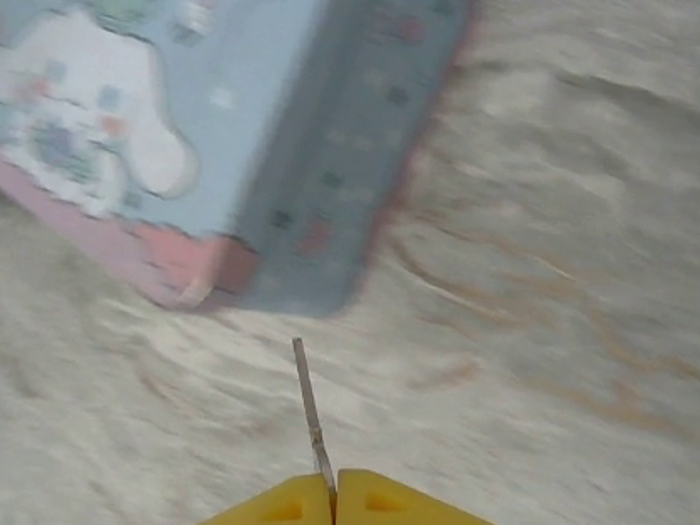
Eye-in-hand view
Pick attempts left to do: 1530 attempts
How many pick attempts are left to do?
There are 1530 pick attempts left to do.
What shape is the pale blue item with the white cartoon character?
It looks like a rectangular box with rounded corners.
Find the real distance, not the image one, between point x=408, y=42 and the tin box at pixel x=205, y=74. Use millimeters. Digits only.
61
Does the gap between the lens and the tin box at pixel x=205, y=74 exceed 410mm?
No
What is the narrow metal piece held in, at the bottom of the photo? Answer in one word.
Gripper
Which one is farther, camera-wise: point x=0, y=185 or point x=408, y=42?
point x=0, y=185
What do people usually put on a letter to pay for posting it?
A postage stamp
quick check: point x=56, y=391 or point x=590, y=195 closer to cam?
point x=590, y=195
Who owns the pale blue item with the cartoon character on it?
The photo can't tell me who owns it.
